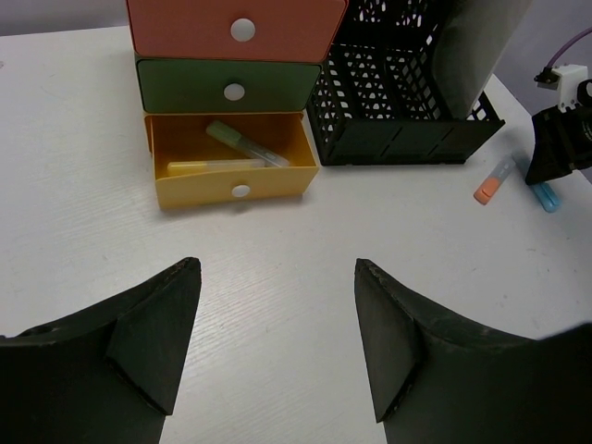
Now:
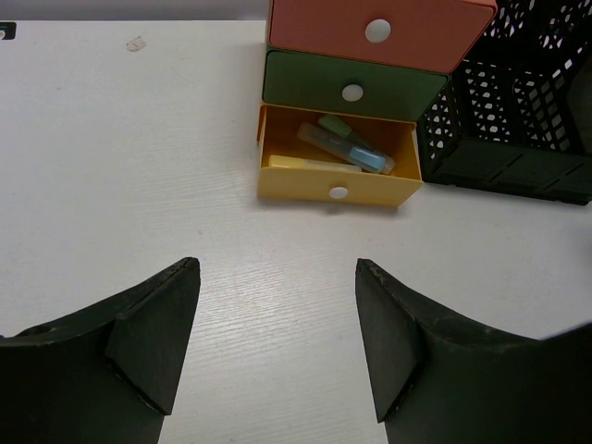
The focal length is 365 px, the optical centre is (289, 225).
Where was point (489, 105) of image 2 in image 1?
[369, 85]
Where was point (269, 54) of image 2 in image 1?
[139, 63]
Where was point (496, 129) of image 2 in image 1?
[378, 106]
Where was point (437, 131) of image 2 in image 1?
[326, 116]
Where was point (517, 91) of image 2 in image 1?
[392, 68]
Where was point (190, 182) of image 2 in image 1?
[84, 207]
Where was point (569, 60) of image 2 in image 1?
[429, 36]
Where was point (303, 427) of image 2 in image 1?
[247, 426]
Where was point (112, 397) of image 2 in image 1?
on the gripper
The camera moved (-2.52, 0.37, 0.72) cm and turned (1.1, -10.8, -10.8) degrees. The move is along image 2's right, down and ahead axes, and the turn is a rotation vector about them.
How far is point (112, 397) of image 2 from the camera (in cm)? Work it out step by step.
In image 1: it moves with the camera, so can't triangulate
Estimated depth ≈ 7.8 cm
